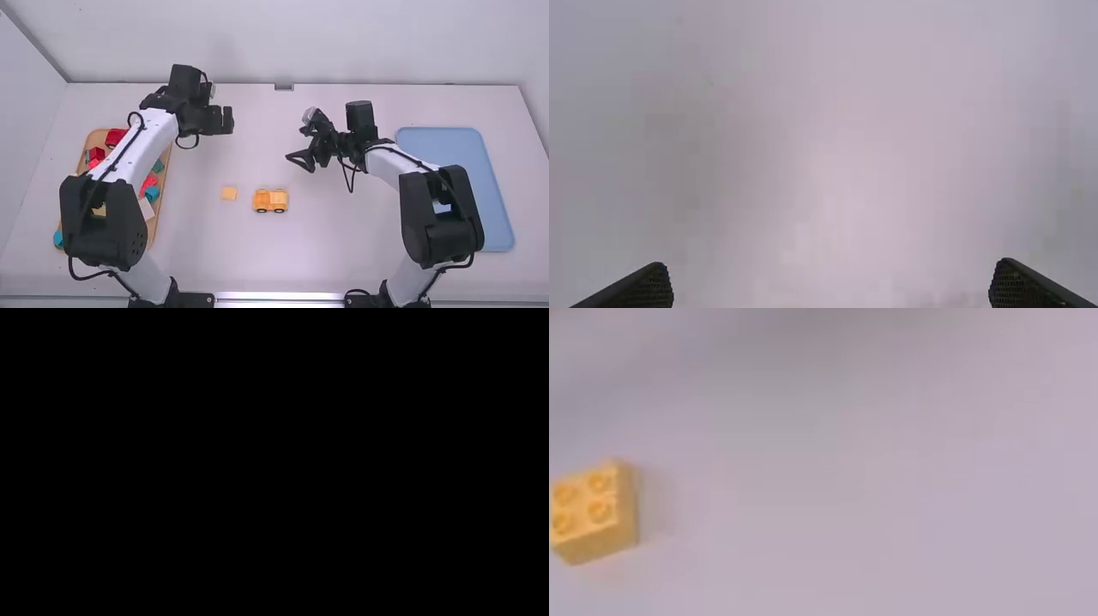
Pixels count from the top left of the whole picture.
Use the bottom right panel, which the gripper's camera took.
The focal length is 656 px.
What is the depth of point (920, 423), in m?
0.303
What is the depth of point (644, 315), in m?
0.391
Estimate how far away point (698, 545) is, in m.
0.284
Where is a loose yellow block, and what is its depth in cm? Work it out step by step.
Pixel: (591, 512)
Endpoints: (593, 468), (593, 560)
Span in pixels = 560 - 468 = 92 px
Real span ≈ 4.0 cm
Depth = focal length * real span / span in pixels = 656 * 4.0 / 92 = 28.5 cm
